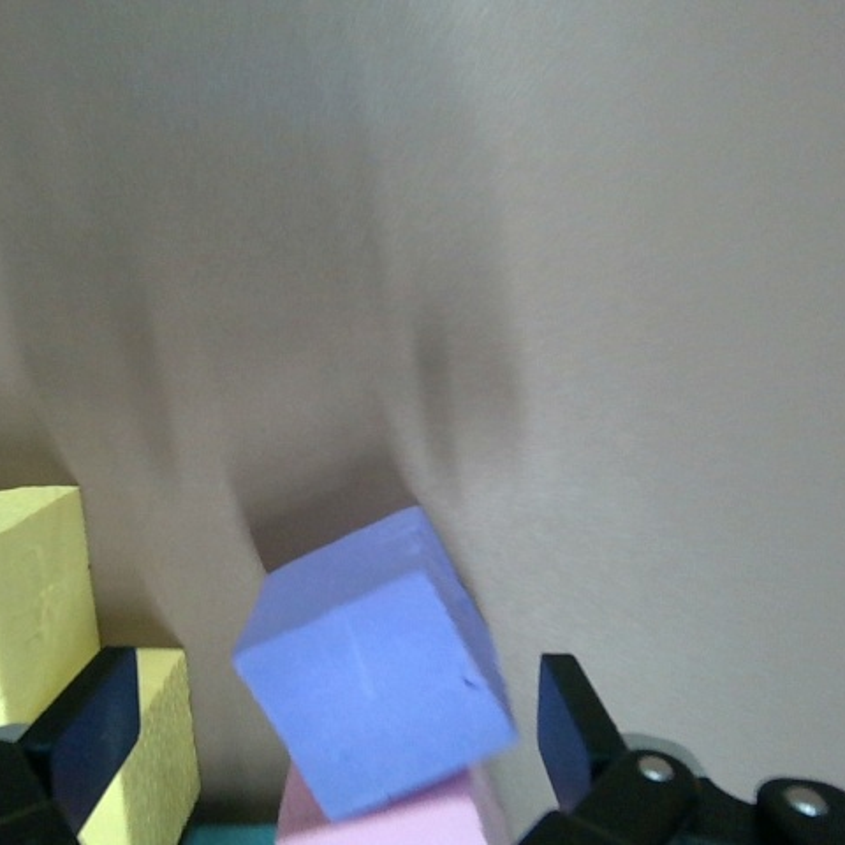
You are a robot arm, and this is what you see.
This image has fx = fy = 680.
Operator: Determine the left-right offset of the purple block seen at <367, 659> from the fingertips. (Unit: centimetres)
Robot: It comes to 0.7 cm to the right.
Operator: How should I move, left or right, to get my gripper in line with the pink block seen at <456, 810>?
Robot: Right!
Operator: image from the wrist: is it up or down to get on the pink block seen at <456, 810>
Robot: Camera frame says down.
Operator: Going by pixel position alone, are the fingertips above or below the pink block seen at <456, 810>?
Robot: The fingertips appear above the pink block seen at <456, 810> in the photo.
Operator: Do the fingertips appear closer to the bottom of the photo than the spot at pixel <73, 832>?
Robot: No.
